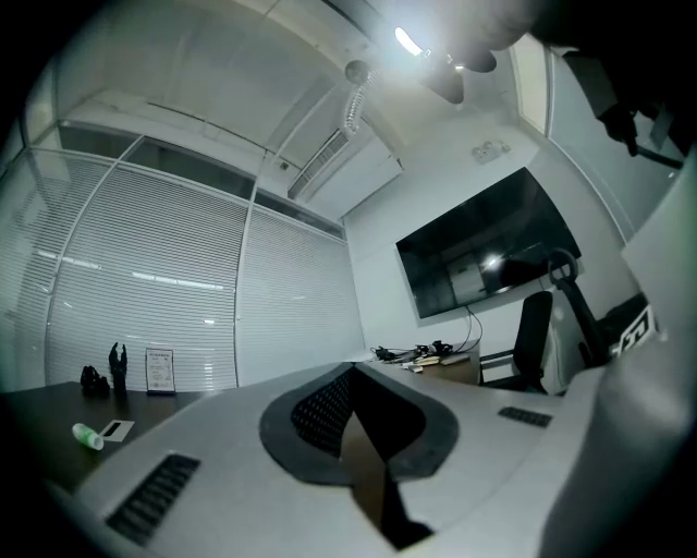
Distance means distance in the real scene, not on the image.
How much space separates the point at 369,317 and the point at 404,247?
846mm

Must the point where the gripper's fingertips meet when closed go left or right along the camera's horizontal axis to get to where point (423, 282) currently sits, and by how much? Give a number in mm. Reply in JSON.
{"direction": "right", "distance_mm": 565}

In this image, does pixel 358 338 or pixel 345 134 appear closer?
pixel 345 134

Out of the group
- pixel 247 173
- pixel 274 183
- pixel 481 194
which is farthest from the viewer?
pixel 274 183

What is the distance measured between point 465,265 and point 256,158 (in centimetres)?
234.6

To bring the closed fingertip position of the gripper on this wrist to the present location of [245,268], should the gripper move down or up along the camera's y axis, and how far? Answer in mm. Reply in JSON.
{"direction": "up", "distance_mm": 146}

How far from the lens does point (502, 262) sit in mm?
855

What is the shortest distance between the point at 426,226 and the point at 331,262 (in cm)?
107.0

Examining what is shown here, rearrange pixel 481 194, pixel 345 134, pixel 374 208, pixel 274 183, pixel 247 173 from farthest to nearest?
pixel 374 208
pixel 274 183
pixel 247 173
pixel 345 134
pixel 481 194

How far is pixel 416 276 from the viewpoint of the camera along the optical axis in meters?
1.315

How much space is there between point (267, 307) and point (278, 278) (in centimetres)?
27.0

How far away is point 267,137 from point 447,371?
9.117 feet

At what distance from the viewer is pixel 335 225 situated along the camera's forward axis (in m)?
2.199

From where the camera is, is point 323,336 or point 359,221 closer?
point 323,336

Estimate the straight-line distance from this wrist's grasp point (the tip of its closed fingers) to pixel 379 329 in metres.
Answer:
1.673

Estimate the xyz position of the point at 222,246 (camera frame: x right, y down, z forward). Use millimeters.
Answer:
(-962, -253, 1023)

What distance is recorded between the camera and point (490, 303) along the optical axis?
1013 mm

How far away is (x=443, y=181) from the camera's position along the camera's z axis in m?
1.411

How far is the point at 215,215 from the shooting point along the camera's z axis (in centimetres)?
102.2

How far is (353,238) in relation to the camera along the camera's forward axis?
2.172m

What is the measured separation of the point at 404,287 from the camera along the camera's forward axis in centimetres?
157.7

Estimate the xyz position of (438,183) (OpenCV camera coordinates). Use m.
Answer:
(0.893, -1.014, 1.451)

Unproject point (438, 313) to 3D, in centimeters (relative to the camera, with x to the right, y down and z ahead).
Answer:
(65.6, 24.8, 116.2)

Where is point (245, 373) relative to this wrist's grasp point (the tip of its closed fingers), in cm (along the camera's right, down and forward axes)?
(-69.5, 54.3, 75.8)

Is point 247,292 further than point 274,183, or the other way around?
point 274,183

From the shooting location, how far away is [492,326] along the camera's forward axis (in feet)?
3.202

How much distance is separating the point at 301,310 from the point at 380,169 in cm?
162.9
